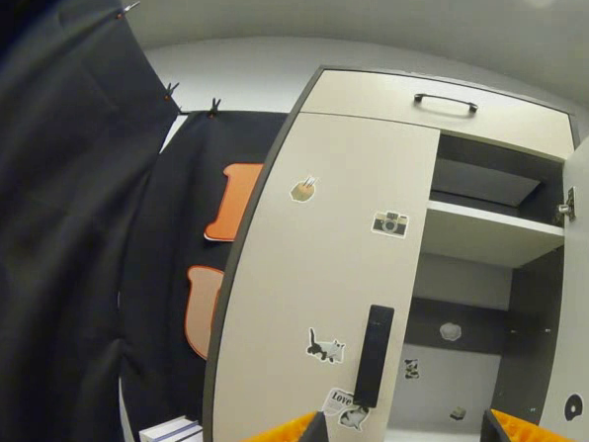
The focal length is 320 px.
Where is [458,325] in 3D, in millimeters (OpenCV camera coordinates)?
(361, 270, 606)

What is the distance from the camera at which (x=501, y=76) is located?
5.670ft

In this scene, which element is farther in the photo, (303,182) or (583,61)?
(583,61)

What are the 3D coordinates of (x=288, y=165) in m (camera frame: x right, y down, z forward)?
(-0.014, -0.103, 0.523)

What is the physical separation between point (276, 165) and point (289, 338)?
0.309m

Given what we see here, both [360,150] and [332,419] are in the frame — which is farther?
[360,150]

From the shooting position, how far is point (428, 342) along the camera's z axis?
2.033ft

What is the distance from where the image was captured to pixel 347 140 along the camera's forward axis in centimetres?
51.8

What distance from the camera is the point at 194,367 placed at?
2.988 feet

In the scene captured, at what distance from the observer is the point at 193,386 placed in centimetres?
89.7

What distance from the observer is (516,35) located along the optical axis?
4.673ft

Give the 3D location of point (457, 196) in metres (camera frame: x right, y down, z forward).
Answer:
(0.380, -0.076, 0.679)

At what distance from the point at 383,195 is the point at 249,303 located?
26.6 centimetres

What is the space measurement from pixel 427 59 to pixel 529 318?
2151mm

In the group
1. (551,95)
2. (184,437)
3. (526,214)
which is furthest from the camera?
(551,95)

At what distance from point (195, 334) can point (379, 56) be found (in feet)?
7.202

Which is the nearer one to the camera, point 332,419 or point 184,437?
point 332,419

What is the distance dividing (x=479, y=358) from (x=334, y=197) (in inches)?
20.97

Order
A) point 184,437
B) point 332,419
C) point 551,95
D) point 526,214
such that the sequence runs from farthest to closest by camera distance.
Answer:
1. point 551,95
2. point 526,214
3. point 184,437
4. point 332,419

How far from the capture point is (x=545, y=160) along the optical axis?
422mm

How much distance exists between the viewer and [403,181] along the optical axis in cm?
45.8

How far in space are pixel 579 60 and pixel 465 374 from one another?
2.434 meters

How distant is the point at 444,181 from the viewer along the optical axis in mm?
643
